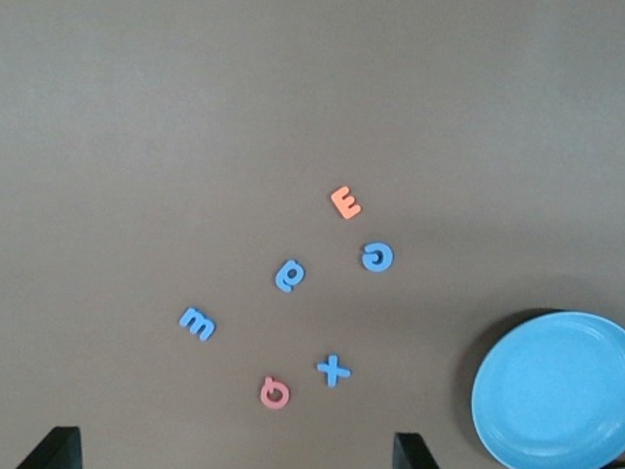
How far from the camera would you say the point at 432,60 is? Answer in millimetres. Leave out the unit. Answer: 566
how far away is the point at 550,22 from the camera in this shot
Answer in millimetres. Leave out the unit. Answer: 568
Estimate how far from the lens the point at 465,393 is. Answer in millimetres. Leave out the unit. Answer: 620
